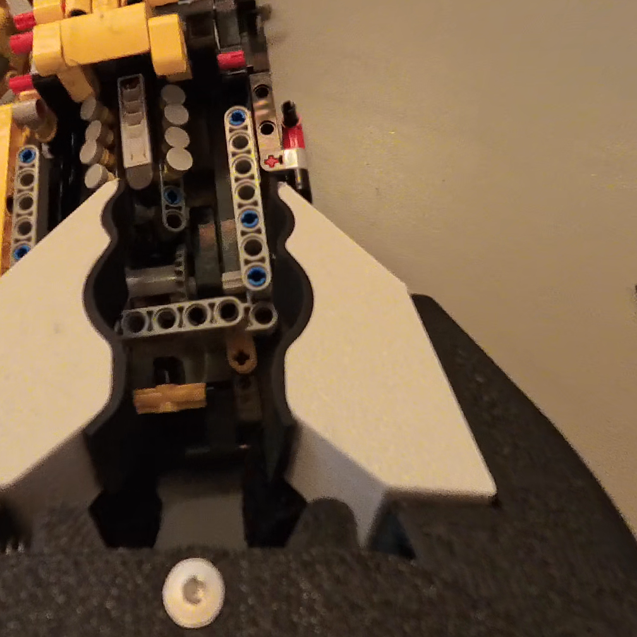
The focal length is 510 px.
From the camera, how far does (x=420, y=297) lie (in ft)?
0.33

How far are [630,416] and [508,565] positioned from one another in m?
0.11

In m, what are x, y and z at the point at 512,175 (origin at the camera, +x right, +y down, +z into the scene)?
(0.060, -0.048, 0.177)

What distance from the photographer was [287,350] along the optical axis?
0.08 m

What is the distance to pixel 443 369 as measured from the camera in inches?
3.42

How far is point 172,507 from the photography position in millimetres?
157

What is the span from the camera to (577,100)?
0.599 ft

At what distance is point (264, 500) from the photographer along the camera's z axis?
15.6 centimetres

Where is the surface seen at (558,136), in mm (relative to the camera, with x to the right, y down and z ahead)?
(75, -61, 180)

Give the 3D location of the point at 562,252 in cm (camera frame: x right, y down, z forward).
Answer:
(6.9, -2.2, 17.1)

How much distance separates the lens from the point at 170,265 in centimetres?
13.8

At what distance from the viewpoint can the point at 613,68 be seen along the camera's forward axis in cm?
18.5

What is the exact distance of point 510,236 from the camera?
0.17 m
